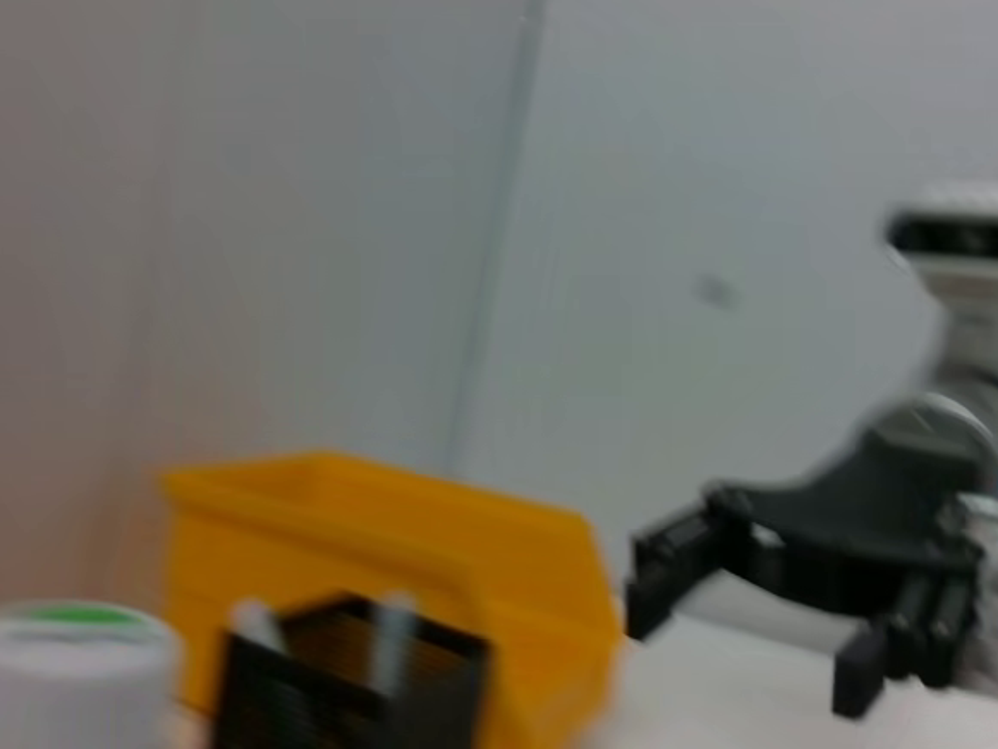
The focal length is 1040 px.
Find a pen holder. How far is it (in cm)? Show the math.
Pixel: (308, 698)
Opposite edges: (225, 672), (486, 672)
Span in pixels = 486 - 225 = 261 px
Physical span ≈ 9.0 cm
Distance from the camera = focal length × physical span / span in pixels = 1040 × 9.0 / 261 = 35.9 cm
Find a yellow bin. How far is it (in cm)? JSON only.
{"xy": [286, 533], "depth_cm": 50.0}
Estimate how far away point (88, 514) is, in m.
0.558
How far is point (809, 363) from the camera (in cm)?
80.6
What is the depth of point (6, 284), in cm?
48.8
